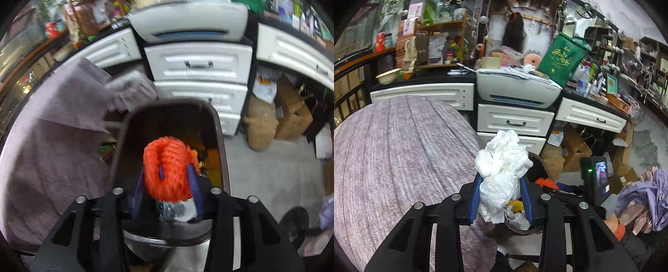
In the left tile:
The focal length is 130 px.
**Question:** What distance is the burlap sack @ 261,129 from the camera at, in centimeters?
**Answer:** approximately 57.3cm

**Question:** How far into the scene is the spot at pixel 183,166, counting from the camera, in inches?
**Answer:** approximately 4.4in

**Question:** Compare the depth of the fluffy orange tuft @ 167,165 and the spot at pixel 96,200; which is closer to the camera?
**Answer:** the spot at pixel 96,200

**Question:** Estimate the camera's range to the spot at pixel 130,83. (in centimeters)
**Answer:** approximately 57.6cm

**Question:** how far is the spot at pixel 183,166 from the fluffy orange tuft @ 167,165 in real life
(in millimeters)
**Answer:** approximately 15mm

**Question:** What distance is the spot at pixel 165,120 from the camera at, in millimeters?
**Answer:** approximately 352mm

